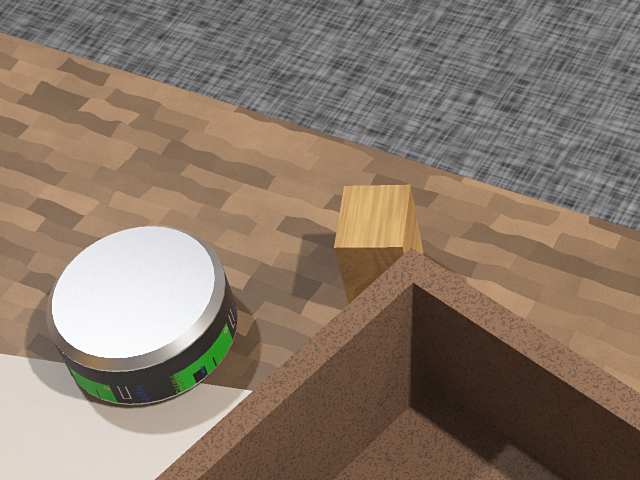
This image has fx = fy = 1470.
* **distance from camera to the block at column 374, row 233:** 25.8 inches.
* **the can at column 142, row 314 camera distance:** 26.2 inches.
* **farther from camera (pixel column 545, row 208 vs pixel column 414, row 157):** Pixel column 414, row 157.
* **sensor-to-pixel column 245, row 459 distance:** 22.5 inches.
